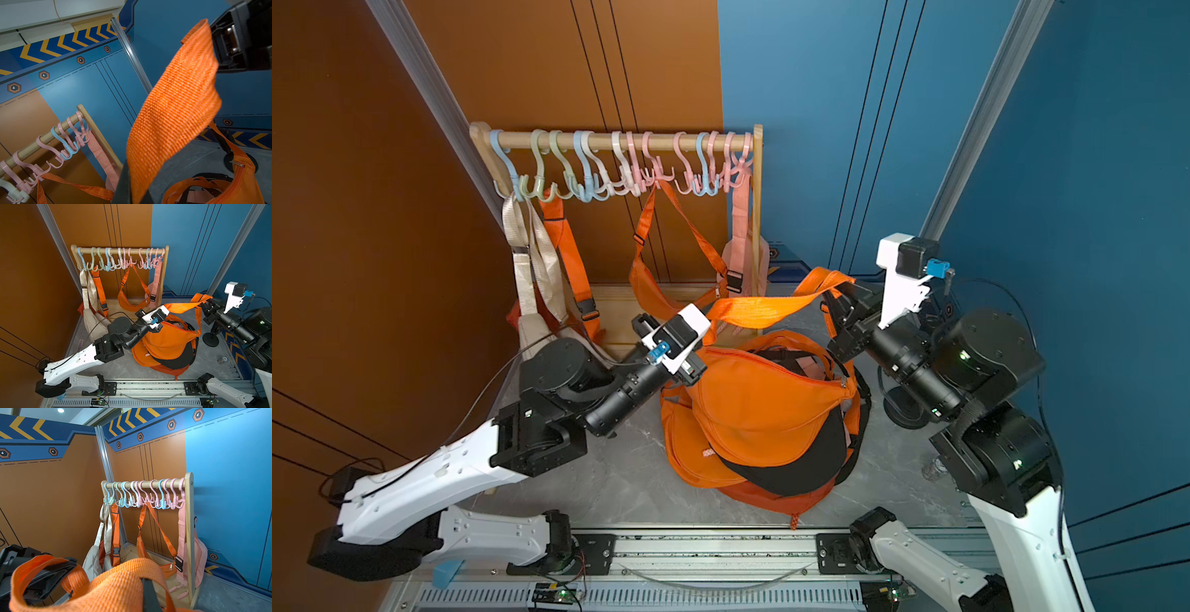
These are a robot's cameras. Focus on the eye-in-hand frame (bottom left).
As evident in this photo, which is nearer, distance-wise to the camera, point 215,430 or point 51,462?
point 215,430

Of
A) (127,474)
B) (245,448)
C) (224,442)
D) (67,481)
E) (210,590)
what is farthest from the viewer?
(127,474)

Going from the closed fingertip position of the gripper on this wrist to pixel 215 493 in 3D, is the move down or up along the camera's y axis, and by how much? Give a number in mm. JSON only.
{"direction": "up", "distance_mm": 121}

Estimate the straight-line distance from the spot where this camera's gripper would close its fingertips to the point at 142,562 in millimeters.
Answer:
8

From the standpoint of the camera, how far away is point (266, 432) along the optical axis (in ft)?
1.204

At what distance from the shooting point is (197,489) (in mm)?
568

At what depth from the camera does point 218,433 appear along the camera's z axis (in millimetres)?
446

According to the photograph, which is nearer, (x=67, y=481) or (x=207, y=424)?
(x=207, y=424)

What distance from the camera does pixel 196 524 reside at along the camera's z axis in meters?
0.640

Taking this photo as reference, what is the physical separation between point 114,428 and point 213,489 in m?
0.712

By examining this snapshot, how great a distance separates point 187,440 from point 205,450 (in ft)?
0.311

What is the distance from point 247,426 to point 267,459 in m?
0.134

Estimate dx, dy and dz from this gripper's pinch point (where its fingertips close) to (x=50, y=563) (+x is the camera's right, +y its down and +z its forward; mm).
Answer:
(-123, 20, 68)

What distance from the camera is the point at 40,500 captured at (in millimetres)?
655

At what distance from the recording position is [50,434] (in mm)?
653

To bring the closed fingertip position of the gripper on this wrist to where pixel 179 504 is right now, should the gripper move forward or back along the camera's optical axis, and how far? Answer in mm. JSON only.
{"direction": "forward", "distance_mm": 427}

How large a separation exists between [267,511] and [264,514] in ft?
0.049

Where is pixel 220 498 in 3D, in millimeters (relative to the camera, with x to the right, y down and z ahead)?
(399, -48, 521)

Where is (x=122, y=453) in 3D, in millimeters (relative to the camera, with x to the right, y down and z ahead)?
(-93, -372, 804)

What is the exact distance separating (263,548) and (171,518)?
43.1 centimetres

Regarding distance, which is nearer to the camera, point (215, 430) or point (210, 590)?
point (215, 430)

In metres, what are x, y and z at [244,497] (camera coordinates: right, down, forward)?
(0.463, -0.049, 0.464)

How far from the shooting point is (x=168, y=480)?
1.380 feet

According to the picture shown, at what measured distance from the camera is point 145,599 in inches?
2.50

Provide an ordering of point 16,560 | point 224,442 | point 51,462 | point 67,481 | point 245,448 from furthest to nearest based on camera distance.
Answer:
point 67,481, point 51,462, point 224,442, point 245,448, point 16,560

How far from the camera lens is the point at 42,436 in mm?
630

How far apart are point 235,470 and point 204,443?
0.170 metres
